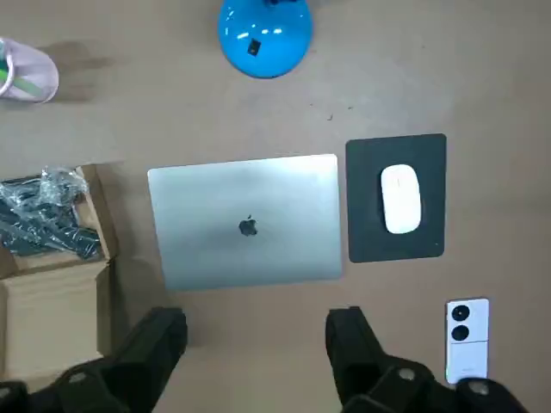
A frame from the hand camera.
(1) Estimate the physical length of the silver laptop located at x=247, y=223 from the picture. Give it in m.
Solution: 0.307 metres
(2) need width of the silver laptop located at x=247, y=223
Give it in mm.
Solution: 213 millimetres
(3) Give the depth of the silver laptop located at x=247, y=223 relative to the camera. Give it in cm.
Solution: 55.6 centimetres
